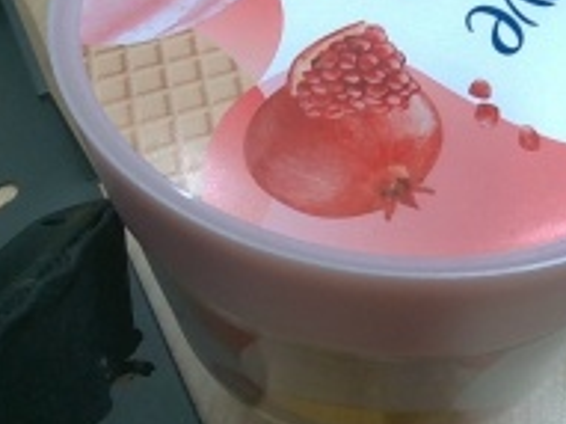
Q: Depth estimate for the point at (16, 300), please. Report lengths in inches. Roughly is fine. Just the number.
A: 3
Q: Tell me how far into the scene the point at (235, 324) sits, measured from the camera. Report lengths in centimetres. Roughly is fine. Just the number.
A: 8
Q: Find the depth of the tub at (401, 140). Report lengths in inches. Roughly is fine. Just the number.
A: 3
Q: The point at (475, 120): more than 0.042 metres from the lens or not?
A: Yep.
